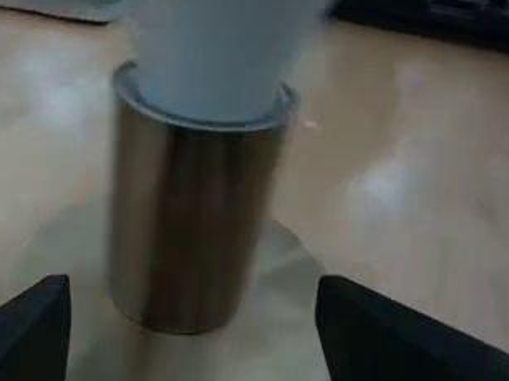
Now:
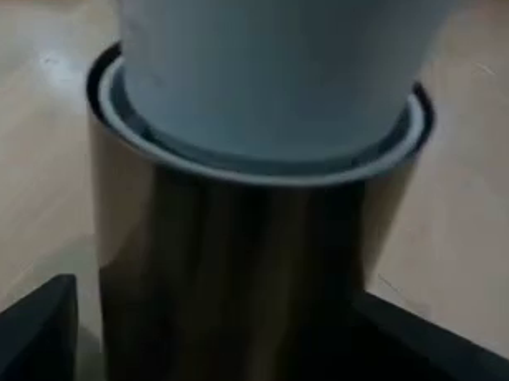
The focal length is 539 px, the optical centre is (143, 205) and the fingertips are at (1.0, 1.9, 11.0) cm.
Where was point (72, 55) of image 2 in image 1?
[102, 78]
